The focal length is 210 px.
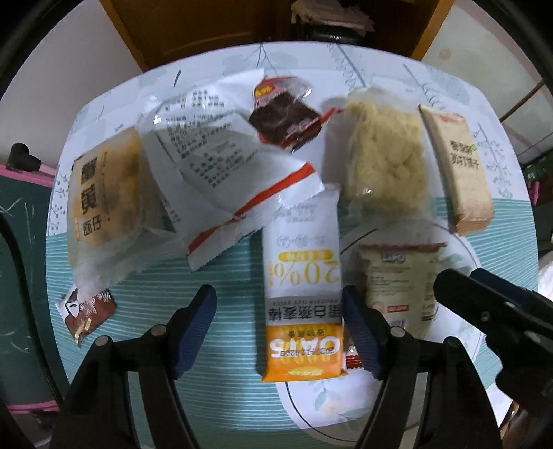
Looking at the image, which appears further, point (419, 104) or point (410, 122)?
point (419, 104)

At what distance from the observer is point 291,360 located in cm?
9.7

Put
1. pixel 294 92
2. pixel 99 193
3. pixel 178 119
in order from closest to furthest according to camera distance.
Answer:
pixel 178 119 → pixel 99 193 → pixel 294 92

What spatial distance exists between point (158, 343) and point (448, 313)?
18.9 centimetres

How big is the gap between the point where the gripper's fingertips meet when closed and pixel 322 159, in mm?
92

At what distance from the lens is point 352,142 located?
0.11 m

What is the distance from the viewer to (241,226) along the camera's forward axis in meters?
0.11

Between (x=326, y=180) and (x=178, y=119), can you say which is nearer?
(x=178, y=119)

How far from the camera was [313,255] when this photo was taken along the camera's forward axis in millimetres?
108

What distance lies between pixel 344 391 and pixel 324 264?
9.6cm

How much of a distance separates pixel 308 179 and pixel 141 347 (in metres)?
0.10

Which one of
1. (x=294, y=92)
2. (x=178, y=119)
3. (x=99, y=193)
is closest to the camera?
(x=178, y=119)

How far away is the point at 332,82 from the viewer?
0.15m

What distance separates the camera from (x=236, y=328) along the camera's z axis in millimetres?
121

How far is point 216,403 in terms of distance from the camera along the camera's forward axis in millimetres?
112

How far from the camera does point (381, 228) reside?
127 mm

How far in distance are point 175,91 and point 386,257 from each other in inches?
8.78

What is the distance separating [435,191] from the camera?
13.1cm

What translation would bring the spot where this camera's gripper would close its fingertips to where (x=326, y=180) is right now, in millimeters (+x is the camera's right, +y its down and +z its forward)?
(34, -69, 1)

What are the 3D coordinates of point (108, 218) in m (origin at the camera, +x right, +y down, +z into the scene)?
(-0.097, -0.009, 0.096)

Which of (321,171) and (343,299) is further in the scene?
(321,171)

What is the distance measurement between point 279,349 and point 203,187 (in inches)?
3.42

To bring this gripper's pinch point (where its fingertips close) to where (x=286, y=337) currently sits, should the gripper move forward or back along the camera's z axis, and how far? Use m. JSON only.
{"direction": "back", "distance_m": 0.031}

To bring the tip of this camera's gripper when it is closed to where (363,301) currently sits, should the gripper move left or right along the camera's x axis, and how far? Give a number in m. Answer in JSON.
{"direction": "right", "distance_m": 0.041}

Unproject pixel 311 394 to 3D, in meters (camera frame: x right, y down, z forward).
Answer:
(0.025, 0.108, 0.112)

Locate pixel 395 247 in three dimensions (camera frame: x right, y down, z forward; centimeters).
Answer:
(7.6, 0.8, 11.9)

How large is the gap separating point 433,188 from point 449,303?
0.10 meters
